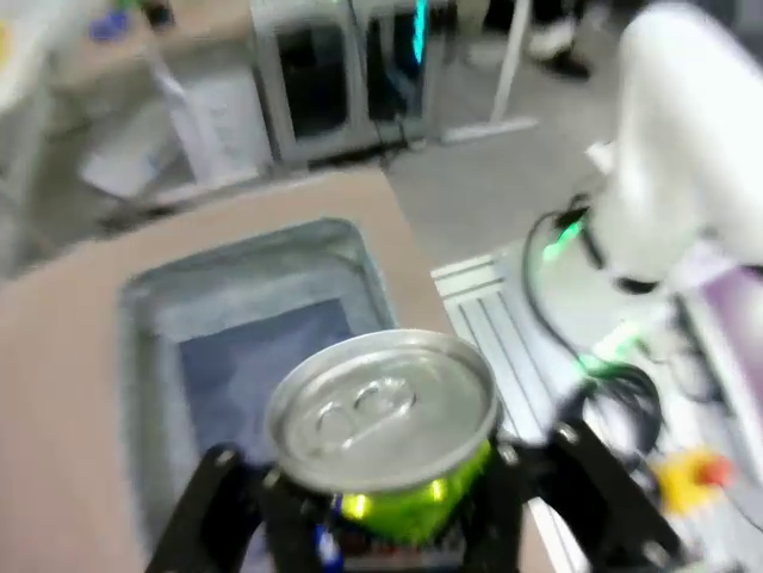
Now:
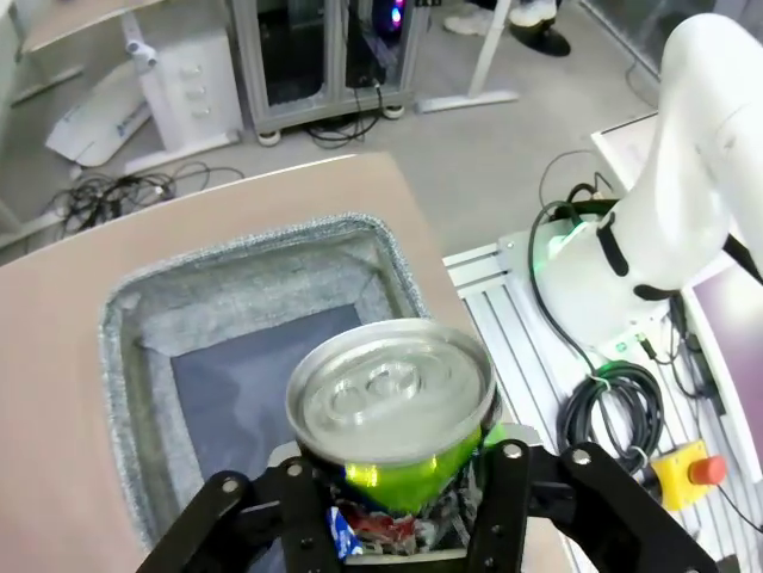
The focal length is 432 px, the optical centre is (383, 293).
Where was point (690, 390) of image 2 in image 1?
[694, 394]
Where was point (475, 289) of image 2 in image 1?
[469, 296]
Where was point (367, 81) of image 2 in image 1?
[389, 114]
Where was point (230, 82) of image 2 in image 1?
[257, 118]
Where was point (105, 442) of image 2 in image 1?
[117, 418]
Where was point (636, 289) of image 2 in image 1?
[619, 283]
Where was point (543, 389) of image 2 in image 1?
[537, 391]
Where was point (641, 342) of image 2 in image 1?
[637, 342]
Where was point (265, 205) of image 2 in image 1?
[267, 218]
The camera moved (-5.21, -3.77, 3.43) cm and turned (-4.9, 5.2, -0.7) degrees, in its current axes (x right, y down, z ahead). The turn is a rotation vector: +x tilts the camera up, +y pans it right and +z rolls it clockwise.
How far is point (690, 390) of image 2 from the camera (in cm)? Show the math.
In image 1: (694, 394)
Lens distortion: too large to triangulate
Depth by eye ≈ 50.5 cm
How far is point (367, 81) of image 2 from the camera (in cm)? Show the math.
In image 1: (389, 114)
Lens distortion: too large to triangulate
Depth by eye ≈ 149.6 cm
